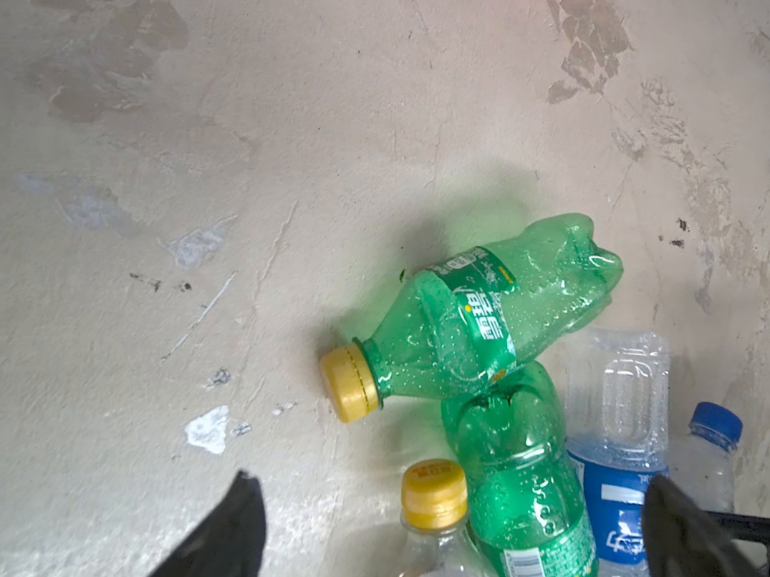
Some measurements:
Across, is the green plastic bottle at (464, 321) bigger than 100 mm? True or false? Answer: false
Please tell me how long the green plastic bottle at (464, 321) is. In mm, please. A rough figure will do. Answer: 148
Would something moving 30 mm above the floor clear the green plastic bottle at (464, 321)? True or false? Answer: false
